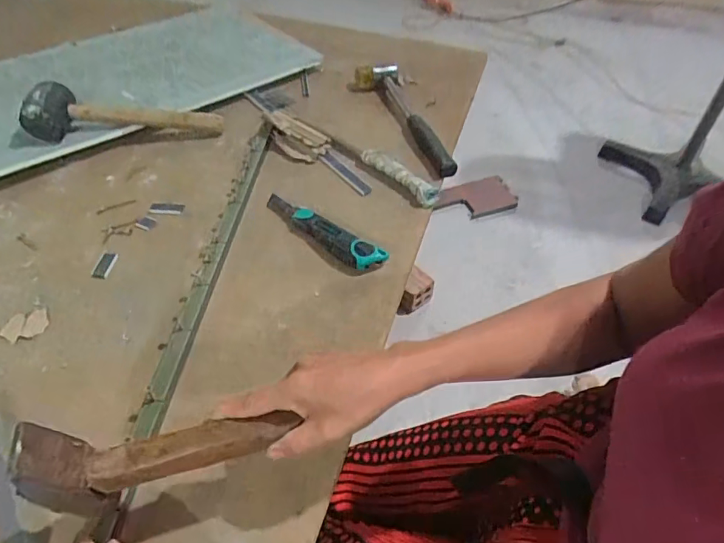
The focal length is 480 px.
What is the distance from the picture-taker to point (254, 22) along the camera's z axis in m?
1.01

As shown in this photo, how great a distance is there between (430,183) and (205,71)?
1.629ft

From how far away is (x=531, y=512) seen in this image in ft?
1.11

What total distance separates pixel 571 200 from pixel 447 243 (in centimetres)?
52.8

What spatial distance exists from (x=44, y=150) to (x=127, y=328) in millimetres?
354

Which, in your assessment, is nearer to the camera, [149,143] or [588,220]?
[149,143]

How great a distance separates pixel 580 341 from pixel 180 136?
646 millimetres

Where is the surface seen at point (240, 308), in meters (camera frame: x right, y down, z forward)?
(-0.138, 0.043, 0.561)

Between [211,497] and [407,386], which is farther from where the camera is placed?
[211,497]

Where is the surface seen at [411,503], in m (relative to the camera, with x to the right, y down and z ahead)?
(0.054, 0.248, 0.516)

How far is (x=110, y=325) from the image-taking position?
1.791 ft

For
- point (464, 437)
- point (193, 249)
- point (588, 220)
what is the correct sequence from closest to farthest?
point (464, 437), point (193, 249), point (588, 220)

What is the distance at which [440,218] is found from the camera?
55.63 inches

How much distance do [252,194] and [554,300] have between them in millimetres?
429

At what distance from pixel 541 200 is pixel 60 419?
145.1 centimetres

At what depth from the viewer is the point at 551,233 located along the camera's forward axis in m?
1.47

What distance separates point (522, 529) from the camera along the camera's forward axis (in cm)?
33.7

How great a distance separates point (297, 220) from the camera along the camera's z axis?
62.7cm

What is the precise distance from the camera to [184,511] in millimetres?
422

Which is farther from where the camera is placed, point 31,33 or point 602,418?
point 31,33

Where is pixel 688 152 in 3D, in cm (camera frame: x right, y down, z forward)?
(117.0, -42.5, 167.3)

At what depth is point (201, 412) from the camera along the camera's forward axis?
0.48m

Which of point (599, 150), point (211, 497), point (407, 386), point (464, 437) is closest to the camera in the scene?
point (407, 386)
